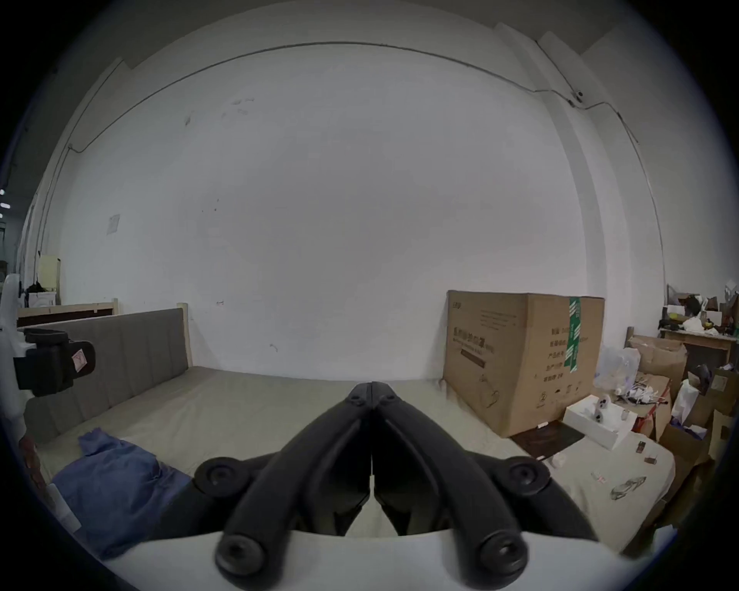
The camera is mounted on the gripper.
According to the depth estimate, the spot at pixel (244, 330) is 1.06 m from the camera.
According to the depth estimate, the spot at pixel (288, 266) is 1.07 m from the camera.
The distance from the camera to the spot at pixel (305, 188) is 1.06 m.
